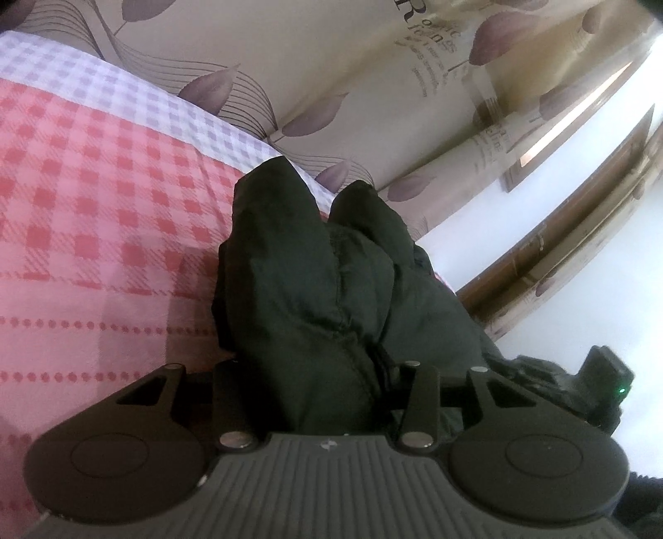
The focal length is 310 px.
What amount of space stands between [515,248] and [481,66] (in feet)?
3.001

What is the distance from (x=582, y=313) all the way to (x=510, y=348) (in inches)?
18.28

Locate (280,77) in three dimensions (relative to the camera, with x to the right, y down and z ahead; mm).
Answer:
(-57, -242, 313)

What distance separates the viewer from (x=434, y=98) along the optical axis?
37.8 cm

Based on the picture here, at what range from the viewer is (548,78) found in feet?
1.248

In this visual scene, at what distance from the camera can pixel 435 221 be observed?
2.188ft

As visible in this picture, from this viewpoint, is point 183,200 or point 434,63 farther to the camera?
point 434,63

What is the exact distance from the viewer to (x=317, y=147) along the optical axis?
0.406 meters

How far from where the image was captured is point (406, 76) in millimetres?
332

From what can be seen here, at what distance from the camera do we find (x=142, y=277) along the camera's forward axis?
0.127 m

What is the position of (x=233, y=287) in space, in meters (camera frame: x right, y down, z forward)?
(-0.031, 0.003, 0.098)

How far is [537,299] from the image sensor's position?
1.313m

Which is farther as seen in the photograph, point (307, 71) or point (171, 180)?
point (307, 71)

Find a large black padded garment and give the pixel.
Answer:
(332,290)

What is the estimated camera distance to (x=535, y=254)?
1201 mm

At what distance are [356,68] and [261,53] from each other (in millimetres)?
121

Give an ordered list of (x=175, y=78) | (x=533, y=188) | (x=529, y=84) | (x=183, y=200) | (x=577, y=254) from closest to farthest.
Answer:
1. (x=183, y=200)
2. (x=175, y=78)
3. (x=529, y=84)
4. (x=533, y=188)
5. (x=577, y=254)

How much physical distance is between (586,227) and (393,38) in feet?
4.478
